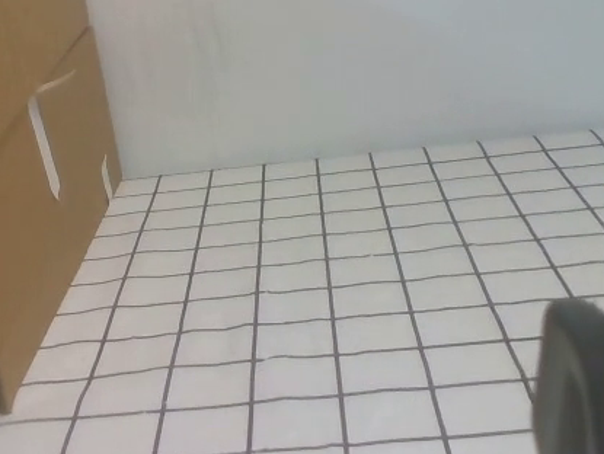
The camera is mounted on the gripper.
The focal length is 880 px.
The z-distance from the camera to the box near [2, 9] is 489 millimetres.
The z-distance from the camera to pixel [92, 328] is 551 millimetres.
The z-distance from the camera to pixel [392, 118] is 761 millimetres.
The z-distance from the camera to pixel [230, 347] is 516 millimetres.
